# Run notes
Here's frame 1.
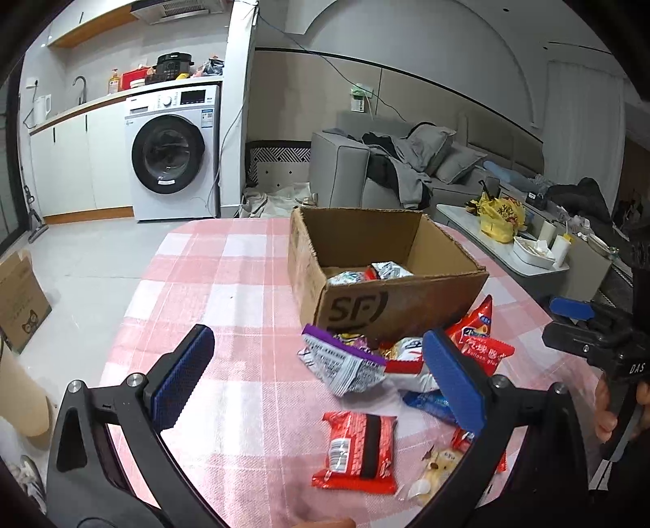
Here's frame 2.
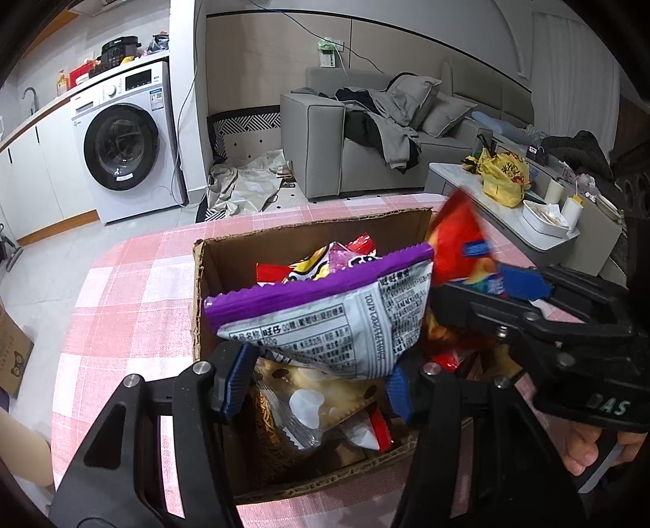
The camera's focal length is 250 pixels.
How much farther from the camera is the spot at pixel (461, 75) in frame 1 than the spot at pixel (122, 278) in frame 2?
188.9cm.
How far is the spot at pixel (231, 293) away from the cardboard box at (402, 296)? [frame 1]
About 30.9cm.
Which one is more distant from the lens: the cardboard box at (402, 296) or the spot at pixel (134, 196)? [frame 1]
The spot at pixel (134, 196).
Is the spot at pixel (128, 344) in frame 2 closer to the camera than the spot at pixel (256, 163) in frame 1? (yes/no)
Yes.
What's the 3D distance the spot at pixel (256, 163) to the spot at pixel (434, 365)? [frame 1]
About 283.2cm.
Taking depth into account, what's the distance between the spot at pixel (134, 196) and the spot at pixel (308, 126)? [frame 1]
About 194.8cm.
